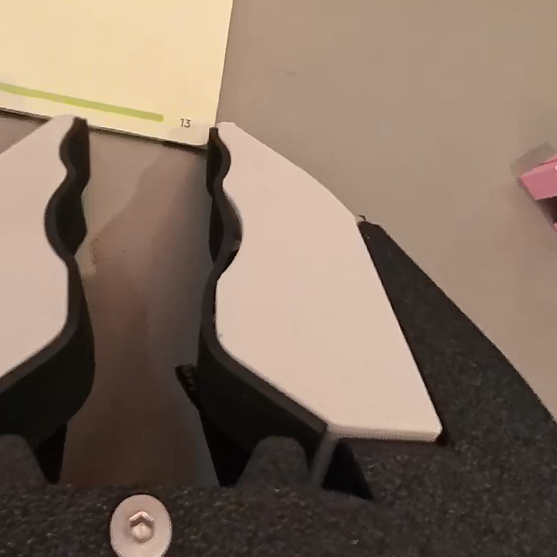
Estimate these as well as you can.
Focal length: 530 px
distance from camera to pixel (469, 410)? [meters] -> 0.076 m
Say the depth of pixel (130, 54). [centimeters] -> 13.7 cm
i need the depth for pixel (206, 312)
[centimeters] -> 7.9 cm
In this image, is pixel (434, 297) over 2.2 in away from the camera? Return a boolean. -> true
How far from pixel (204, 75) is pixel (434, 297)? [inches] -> 3.6 in
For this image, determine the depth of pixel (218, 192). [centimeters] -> 10.0 cm
